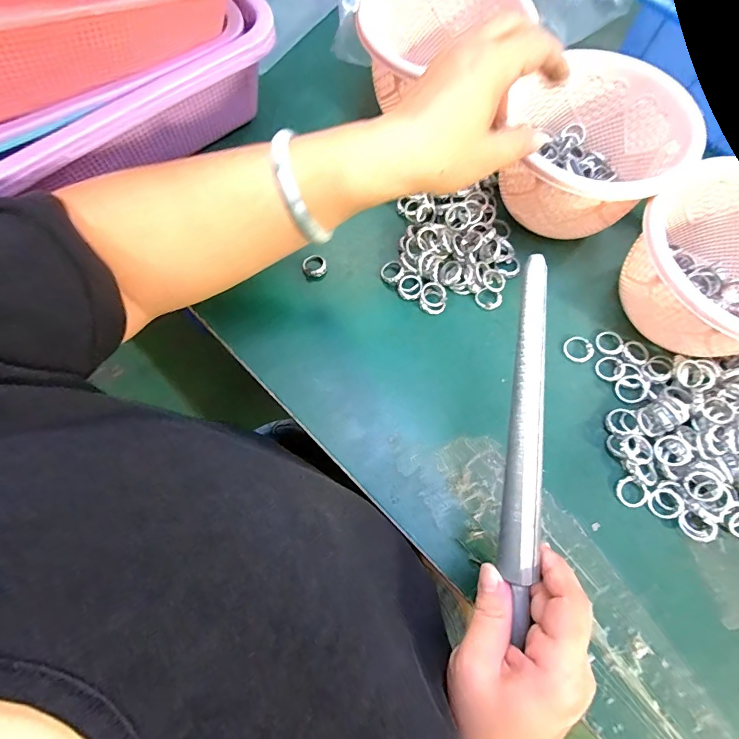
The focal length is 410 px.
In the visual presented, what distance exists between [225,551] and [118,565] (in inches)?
1.45

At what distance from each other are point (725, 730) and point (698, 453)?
173 mm

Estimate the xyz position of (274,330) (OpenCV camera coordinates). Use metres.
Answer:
(-0.079, -0.032, 0.343)

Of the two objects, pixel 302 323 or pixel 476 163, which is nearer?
pixel 476 163

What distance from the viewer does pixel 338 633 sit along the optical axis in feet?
0.585

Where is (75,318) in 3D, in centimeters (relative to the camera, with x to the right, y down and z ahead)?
(-15.3, -2.6, 21.5)

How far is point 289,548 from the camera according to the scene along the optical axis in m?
0.179

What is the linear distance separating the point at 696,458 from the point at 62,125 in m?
0.509

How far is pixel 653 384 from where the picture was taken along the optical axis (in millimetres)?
330

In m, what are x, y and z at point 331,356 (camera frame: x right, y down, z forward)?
(-0.031, -0.010, 0.341)

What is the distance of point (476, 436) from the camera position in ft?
1.044

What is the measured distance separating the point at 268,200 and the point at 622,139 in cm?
33.0

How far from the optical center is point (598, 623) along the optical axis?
283 millimetres

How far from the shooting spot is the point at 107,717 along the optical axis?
120mm

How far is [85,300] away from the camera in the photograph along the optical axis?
0.726ft

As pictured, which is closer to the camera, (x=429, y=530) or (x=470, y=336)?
(x=429, y=530)

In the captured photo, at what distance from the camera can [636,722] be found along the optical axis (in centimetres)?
26.2

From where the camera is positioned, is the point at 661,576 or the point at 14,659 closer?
the point at 14,659

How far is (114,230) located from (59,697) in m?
0.212

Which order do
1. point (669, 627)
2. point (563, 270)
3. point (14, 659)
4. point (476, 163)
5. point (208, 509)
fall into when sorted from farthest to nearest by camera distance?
point (563, 270), point (669, 627), point (476, 163), point (208, 509), point (14, 659)

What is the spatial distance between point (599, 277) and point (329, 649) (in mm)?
362

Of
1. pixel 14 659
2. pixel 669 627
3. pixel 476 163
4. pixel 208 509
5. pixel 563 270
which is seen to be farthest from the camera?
pixel 563 270

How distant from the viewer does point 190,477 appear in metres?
0.174
